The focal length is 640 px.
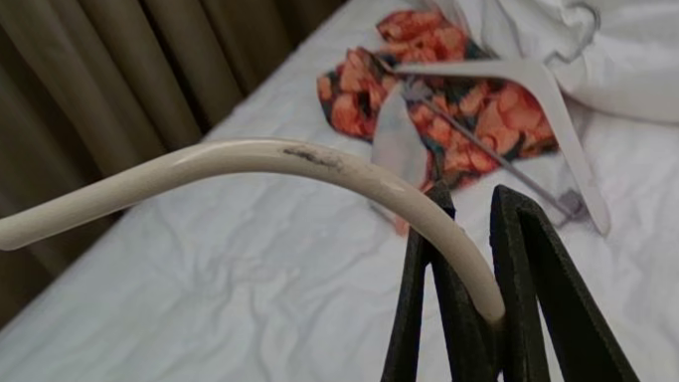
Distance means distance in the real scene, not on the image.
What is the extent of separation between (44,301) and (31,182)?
35.48 inches

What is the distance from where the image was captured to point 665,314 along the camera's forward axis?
604 millimetres

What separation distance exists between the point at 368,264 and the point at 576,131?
343mm

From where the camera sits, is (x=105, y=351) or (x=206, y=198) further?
(x=206, y=198)

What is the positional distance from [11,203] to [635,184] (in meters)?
1.442

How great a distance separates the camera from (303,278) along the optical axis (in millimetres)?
792

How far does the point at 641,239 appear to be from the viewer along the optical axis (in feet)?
2.248

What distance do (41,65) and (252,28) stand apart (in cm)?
56.6

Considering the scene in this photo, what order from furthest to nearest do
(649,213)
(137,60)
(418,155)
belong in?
(137,60), (418,155), (649,213)

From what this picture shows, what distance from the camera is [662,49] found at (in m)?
0.749

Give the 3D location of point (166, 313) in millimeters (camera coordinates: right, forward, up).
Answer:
(-208, 808, -151)

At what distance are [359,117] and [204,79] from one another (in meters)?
0.905

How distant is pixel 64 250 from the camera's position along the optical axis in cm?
175.4

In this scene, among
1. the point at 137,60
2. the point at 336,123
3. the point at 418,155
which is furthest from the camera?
the point at 137,60

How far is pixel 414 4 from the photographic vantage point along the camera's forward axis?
118.0cm

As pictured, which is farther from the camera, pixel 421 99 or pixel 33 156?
pixel 33 156

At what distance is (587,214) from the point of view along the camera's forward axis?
74.1 cm

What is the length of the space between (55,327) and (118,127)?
0.875 metres

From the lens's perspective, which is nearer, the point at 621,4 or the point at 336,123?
the point at 621,4

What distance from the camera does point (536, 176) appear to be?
813mm

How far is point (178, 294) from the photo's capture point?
0.831m

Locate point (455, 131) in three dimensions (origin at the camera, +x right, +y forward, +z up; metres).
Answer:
(0.164, 0.885, 0.082)

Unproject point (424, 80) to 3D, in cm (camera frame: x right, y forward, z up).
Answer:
(13.5, 99.3, 17.1)
